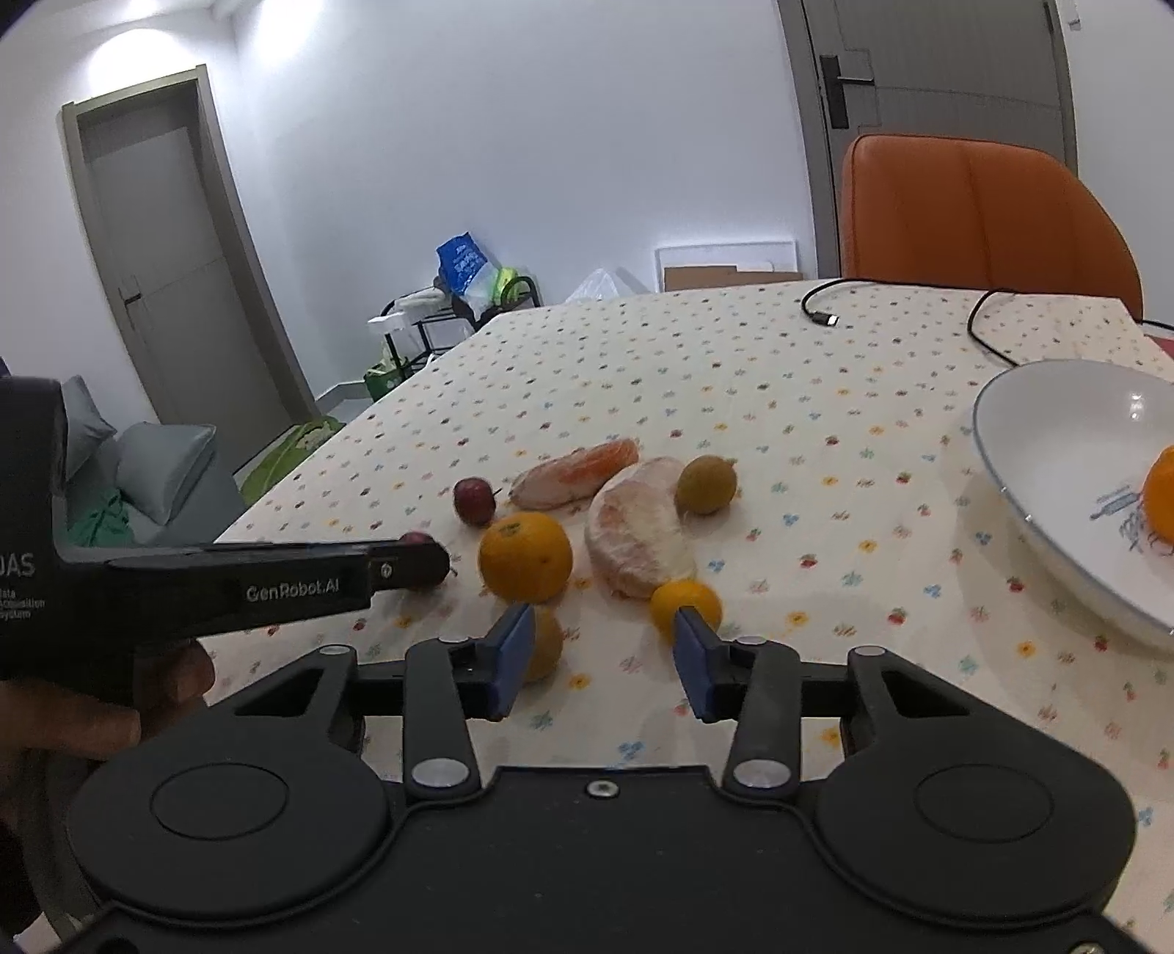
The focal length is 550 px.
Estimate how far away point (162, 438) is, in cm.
131.8
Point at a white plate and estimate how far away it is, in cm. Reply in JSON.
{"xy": [1070, 439], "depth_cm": 20.8}
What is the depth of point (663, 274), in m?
1.691
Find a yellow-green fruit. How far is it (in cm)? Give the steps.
Location: (706, 485)
Edges: (701, 514), (713, 455)
Size in pixels = sqrt((713 - 701)^2 + (514 - 455)^2) = 60 px
True size ≈ 2.6 cm
Distance from the camera = focal length * true size / size in pixels = 550 * 2.6 / 60 = 23.8 cm
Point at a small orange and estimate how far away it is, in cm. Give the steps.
Location: (523, 558)
Edges: (478, 557), (572, 557)
Size in pixels = 572 - 478 = 94 px
True size ≈ 3.7 cm
Distance from the camera = focal length * true size / size in pixels = 550 * 3.7 / 94 = 21.6 cm
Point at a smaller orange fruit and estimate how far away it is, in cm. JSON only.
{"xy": [658, 604], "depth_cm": 18.9}
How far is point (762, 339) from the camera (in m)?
0.396
